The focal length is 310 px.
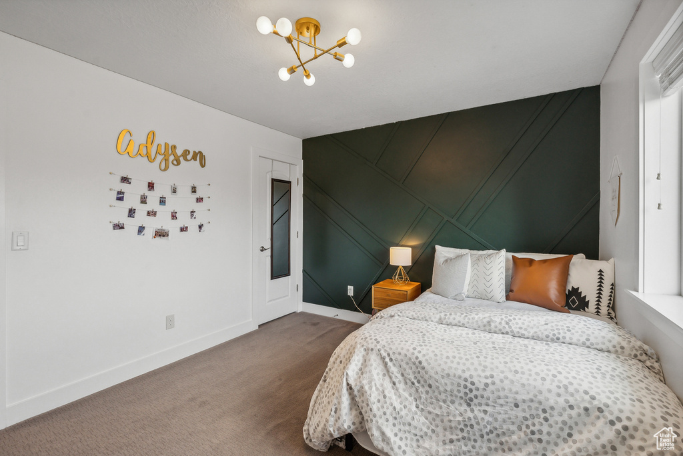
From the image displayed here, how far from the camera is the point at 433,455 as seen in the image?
1442 mm

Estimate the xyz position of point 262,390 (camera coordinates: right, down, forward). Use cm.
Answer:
(-60, 123, 238)

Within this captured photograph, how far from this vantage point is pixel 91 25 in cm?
188

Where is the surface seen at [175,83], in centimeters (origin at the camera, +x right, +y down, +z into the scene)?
(-141, -123, 268)

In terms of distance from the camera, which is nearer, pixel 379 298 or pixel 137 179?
pixel 137 179

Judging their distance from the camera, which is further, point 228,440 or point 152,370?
point 152,370

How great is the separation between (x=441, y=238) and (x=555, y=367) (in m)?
2.10

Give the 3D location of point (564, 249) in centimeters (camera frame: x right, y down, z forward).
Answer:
(201, 19, 283)

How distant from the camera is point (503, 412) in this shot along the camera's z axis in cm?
134

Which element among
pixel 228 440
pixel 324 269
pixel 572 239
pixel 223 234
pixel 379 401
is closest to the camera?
pixel 379 401

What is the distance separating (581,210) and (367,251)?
7.13 feet

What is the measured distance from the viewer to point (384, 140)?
377 cm

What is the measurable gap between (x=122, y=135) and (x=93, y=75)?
1.47ft

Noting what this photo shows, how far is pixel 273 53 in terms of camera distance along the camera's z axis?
2.17 metres

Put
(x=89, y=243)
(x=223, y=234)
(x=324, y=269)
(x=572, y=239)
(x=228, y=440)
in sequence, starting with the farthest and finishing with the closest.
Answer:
(x=324, y=269)
(x=223, y=234)
(x=572, y=239)
(x=89, y=243)
(x=228, y=440)

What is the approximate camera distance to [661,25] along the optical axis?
146cm

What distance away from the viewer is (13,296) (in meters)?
2.00

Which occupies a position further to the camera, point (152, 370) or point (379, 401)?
point (152, 370)

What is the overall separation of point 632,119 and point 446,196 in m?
1.66

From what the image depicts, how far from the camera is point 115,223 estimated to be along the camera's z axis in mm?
2486

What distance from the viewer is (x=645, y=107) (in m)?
1.71

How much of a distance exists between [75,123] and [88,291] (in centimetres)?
123

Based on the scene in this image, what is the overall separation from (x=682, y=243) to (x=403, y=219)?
7.53 ft
